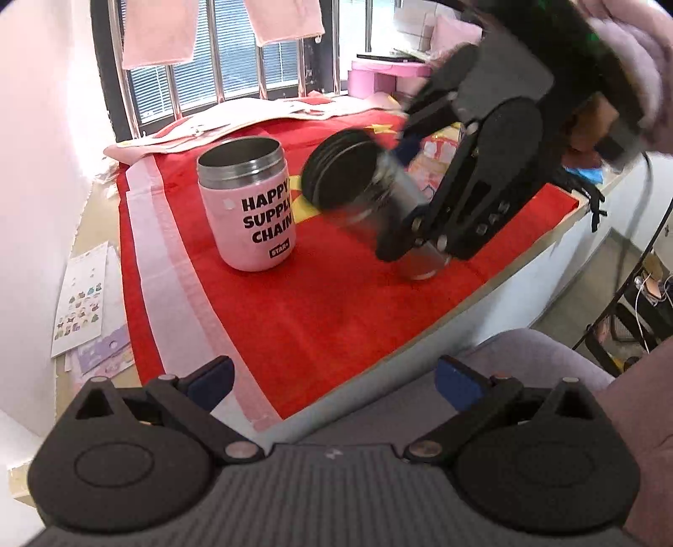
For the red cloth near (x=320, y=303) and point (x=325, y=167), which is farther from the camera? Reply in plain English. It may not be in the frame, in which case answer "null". The red cloth near (x=320, y=303) is further.
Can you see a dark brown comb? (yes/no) No
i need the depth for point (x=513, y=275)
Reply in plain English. 32.0 cm or so.
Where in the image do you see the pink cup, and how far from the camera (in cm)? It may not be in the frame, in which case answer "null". (x=253, y=206), 24.7 cm
